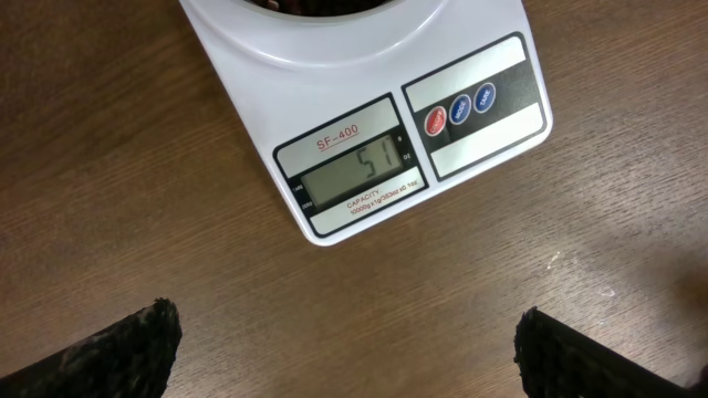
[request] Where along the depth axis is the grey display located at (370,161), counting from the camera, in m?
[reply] 0.19
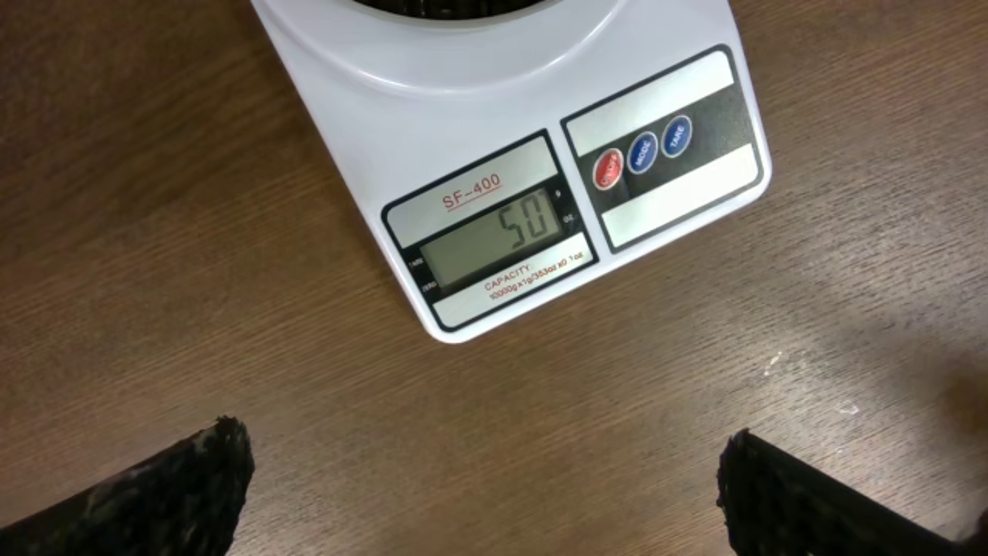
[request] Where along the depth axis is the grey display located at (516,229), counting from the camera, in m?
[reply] 0.19
